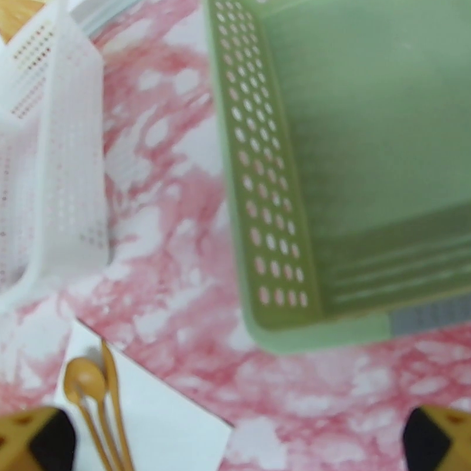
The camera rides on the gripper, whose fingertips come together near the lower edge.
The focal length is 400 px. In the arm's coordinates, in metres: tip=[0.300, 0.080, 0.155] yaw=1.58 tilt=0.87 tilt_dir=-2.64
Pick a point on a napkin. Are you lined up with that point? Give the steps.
Napkin: at (168, 437)
Where the gripper would land if it went straight down: (370, 383)
Offset right in the image ≈ -0.159 m
Offset up in the image ≈ -0.050 m
Image right, in the arm's axes = (cos(yaw), sin(yaw)) = (cos(1.58), sin(1.58)) = (-0.009, 1.000)
Image up, in the arm's axes = (-sin(yaw), cos(yaw)) = (-1.000, -0.009)
Move = offset right × image right + offset up × image up = -0.159 × (-0.009, 1.000) + (-0.050) × (-1.000, -0.009) = (0.051, -0.159) m
New position = tip + move = (0.300, 0.080) + (0.051, -0.159) = (0.351, -0.079) m
Length of the move = √(0.051² + (-0.159)²) = 0.167 m
Lined up (within 0.02 m)? 0.167 ≥ 0.02, so no
